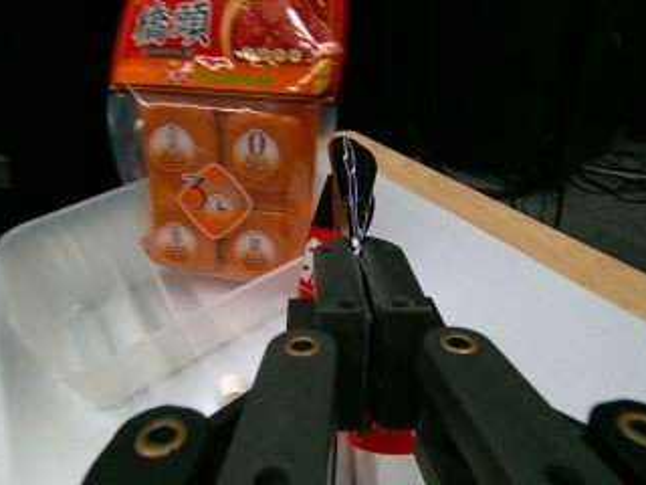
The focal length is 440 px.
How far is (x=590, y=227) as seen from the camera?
147.7 cm

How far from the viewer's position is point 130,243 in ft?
1.286

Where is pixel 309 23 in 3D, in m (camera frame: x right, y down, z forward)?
(-0.009, -0.154, 0.308)

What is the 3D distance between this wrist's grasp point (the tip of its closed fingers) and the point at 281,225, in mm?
246

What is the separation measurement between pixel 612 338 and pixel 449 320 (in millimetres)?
113

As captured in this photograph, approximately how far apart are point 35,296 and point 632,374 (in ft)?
1.420

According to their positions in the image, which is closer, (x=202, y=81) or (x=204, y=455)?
(x=204, y=455)

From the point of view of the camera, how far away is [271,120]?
1.060 ft

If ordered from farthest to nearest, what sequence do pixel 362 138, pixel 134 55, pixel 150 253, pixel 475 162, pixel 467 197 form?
pixel 475 162 > pixel 362 138 > pixel 467 197 > pixel 150 253 > pixel 134 55

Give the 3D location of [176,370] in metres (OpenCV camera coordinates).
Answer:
(-0.110, 0.097, 0.329)

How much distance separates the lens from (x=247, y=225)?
1.164 ft

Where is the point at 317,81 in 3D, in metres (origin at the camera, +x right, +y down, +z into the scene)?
(-0.004, -0.115, 0.315)

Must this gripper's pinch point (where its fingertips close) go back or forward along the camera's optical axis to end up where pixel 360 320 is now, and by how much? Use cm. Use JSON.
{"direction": "back", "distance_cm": 3.3}

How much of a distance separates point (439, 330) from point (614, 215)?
1.748m

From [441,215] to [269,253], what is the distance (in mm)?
193

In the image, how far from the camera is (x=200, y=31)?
32.2cm

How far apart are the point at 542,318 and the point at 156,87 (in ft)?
1.121

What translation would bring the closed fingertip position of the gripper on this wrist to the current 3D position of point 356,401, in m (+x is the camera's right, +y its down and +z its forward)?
(-0.001, 0.023, -0.031)

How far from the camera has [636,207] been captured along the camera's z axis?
60.73 inches

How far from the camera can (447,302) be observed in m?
0.358

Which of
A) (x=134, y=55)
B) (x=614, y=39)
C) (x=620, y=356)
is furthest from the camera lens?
(x=614, y=39)

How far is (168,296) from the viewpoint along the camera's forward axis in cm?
39.2

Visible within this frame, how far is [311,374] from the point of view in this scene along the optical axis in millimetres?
63

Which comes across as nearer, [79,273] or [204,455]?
[204,455]

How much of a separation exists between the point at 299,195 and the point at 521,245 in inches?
9.00

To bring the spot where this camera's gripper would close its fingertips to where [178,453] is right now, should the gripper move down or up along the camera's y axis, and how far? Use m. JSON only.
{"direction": "down", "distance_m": 0.019}

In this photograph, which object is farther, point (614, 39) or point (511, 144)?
point (511, 144)
